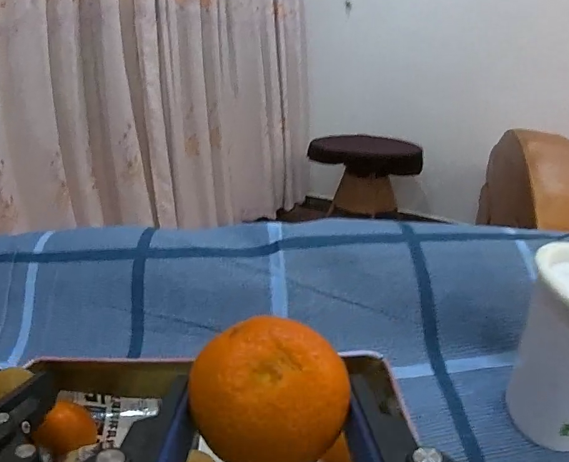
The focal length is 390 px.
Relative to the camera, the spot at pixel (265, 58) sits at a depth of 1.99 m.
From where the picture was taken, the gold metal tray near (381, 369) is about 0.18 m away.
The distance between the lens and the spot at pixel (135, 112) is 1.32 m.
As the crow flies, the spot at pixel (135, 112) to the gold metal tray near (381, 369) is 1.40 m.
